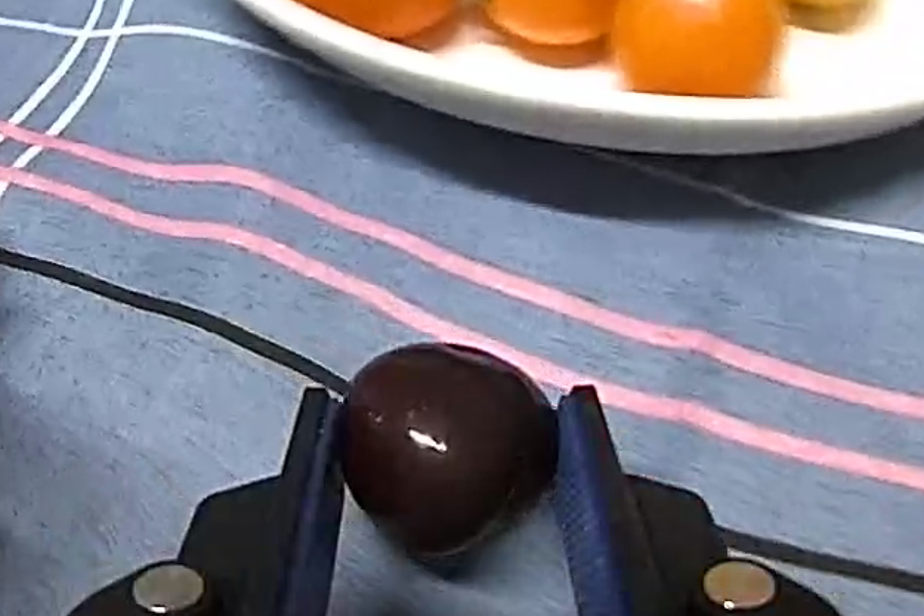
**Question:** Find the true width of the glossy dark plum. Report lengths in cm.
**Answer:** 2.7

